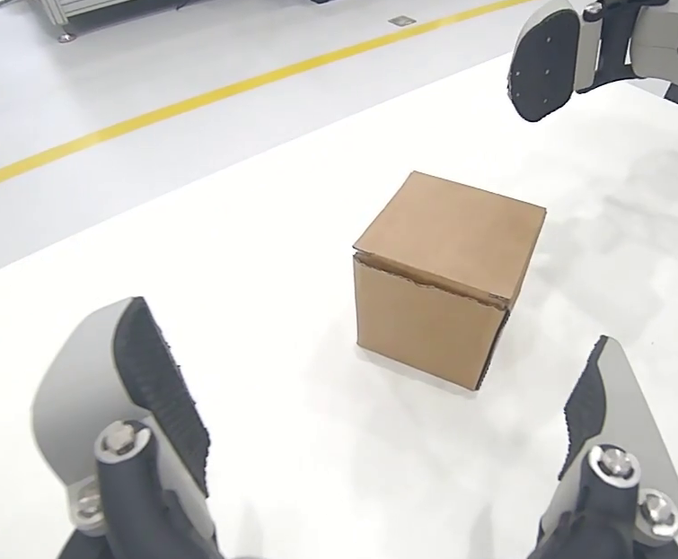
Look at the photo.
- Depth-wise, how much farther is the point at column 549, row 373 than the point at column 505, row 311?
- Estimated 6.1 cm.
- What depth does the camera see the point at column 206, row 310 at?
- It's about 31.1 cm away.
- Tell me whether the point at column 233, row 543 is closer to the camera than the point at column 110, row 458. Return a boolean.
- false
- Give me the depth of the point at column 579, row 217.
- Its depth is about 34.8 cm.
